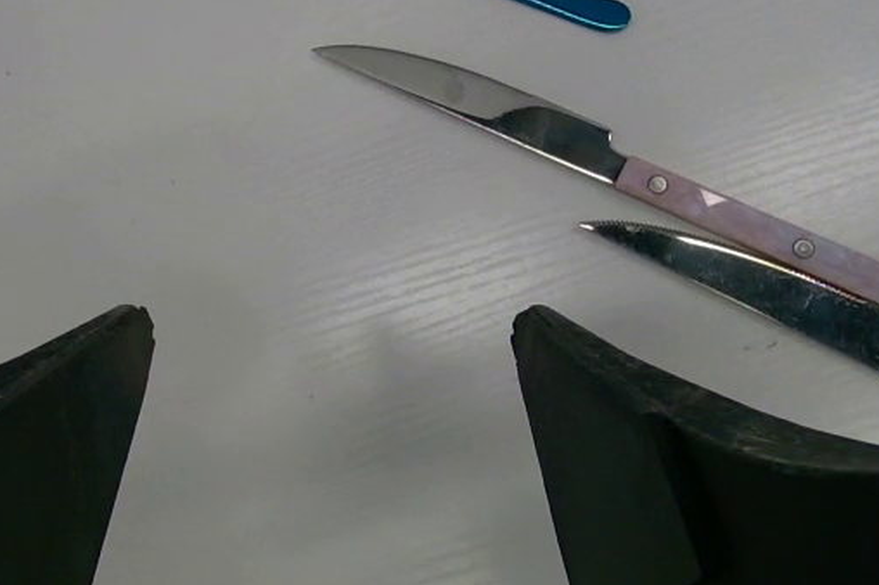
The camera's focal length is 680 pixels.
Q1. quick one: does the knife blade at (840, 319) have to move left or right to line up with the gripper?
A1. left

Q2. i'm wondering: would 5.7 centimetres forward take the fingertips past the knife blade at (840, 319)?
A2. yes

